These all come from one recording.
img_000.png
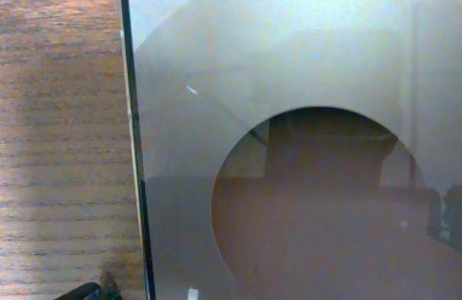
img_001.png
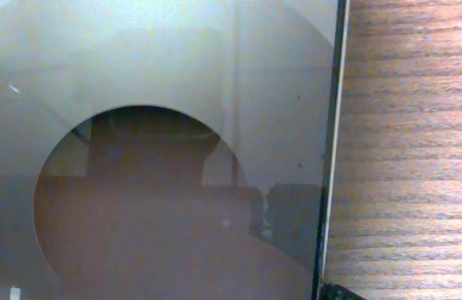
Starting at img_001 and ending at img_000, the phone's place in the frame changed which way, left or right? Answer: right
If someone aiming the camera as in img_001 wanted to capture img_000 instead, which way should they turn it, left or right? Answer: left
